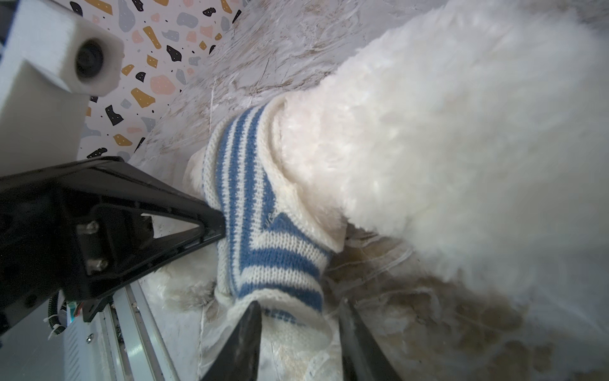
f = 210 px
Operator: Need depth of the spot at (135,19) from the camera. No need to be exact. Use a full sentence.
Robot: The estimated depth of the spot at (135,19) from the camera is 0.55 m.
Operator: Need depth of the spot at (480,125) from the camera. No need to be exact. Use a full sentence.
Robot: The estimated depth of the spot at (480,125) from the camera is 0.07 m.
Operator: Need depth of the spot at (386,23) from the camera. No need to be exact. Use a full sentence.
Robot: The estimated depth of the spot at (386,23) from the camera is 0.27 m.
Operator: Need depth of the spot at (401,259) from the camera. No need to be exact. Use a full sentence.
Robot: The estimated depth of the spot at (401,259) from the camera is 0.14 m.
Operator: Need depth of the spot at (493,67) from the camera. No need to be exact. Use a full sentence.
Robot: The estimated depth of the spot at (493,67) from the camera is 0.07 m.
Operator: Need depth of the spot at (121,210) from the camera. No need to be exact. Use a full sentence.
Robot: The estimated depth of the spot at (121,210) from the camera is 0.13 m.
